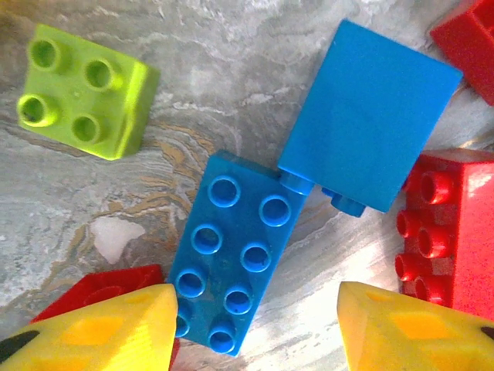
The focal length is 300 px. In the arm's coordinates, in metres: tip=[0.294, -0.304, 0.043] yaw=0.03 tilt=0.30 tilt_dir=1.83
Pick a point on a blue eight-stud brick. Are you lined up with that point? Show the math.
Blue eight-stud brick: at (231, 255)
Where the gripper would land: (256, 292)
Offset right in the picture ≈ -0.008 m
Offset up in the picture ≈ 0.013 m
Picture right, in the arm's axes = (cos(yaw), sin(yaw)) = (cos(0.03), sin(0.03)) = (1.000, 0.030)
Picture up, in the arm's axes = (-sin(yaw), cos(yaw)) = (-0.030, 1.000)
Move = offset right × picture right + offset up × picture up = -0.008 × (1.000, 0.030) + 0.013 × (-0.030, 1.000) = (-0.008, 0.013) m
Goal = tip + move = (0.294, -0.304) + (-0.008, 0.013) = (0.286, -0.291) m
Distance to move = √((-0.008)² + 0.013²) = 0.015 m
Lined up (within 0.02 m)? 0.015 < 0.02, so yes
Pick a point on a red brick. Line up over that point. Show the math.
Red brick: at (451, 232)
Where the gripper would land: (256, 292)
Offset right in the picture ≈ 0.055 m
Offset up in the picture ≈ 0.023 m
Picture right, in the arm's axes = (cos(yaw), sin(yaw)) = (cos(0.03), sin(0.03)) = (1.000, 0.030)
Picture up, in the arm's axes = (-sin(yaw), cos(yaw)) = (-0.030, 1.000)
Move = offset right × picture right + offset up × picture up = 0.055 × (1.000, 0.030) + 0.023 × (-0.030, 1.000) = (0.054, 0.025) m
Goal = tip + move = (0.294, -0.304) + (0.054, 0.025) = (0.348, -0.279) m
Distance to move = √(0.054² + 0.025²) = 0.060 m
Lined up to begin with (within 0.02 m)? 0.060 ≥ 0.02, so no
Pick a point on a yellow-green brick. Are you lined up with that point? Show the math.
Yellow-green brick: at (77, 93)
Where the gripper would land: (256, 292)
Offset right in the picture ≈ -0.051 m
Offset up in the picture ≈ 0.063 m
Picture right, in the arm's axes = (cos(yaw), sin(yaw)) = (cos(0.03), sin(0.03)) = (1.000, 0.030)
Picture up, in the arm's axes = (-sin(yaw), cos(yaw)) = (-0.030, 1.000)
Move = offset right × picture right + offset up × picture up = -0.051 × (1.000, 0.030) + 0.063 × (-0.030, 1.000) = (-0.053, 0.061) m
Goal = tip + move = (0.294, -0.304) + (-0.053, 0.061) = (0.241, -0.243) m
Distance to move = √((-0.053)² + 0.061²) = 0.081 m
Lined up (within 0.02 m)? 0.081 ≥ 0.02, so no
